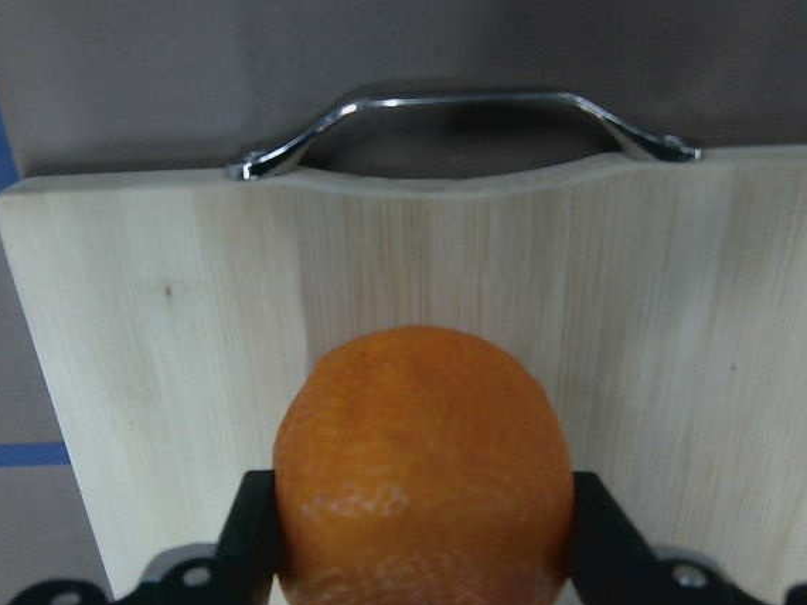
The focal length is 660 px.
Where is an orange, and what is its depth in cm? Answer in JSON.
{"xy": [425, 483], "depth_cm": 12.7}
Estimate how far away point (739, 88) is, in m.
0.163
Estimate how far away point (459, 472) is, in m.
0.129
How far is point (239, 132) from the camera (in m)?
0.177
